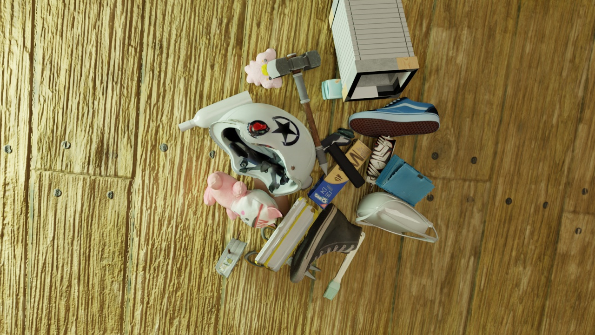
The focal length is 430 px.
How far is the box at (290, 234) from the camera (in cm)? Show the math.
Edge pixels: (309, 204), (264, 267)
Physical span ≈ 20.5 cm
Apparent span = √((309 − 264)² + (267 − 204)²) = 77 px
Depth = focal length × physical span ÷ apparent span = 430 × 20.5 ÷ 77 = 114.5 cm
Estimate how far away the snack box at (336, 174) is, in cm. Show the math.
Edge pixels: (364, 144), (314, 202)
Physical span ≈ 20.8 cm
Apparent span = √((364 − 314)² + (202 − 144)²) = 77 px
Depth = focal length × physical span ÷ apparent span = 430 × 20.8 ÷ 77 = 116.2 cm
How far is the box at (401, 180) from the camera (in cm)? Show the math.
Edge pixels: (384, 168), (424, 197)
Physical span ≈ 13.1 cm
Apparent span = √((424 − 384)² + (197 − 168)²) = 49 px
Depth = focal length × physical span ÷ apparent span = 430 × 13.1 ÷ 49 = 115.0 cm
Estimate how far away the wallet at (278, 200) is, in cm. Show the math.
Edge pixels: (253, 178), (288, 210)
Physical span ≈ 13.0 cm
Apparent span = √((288 − 253)² + (210 − 178)²) = 47 px
Depth = focal length × physical span ÷ apparent span = 430 × 13.0 ÷ 47 = 118.9 cm
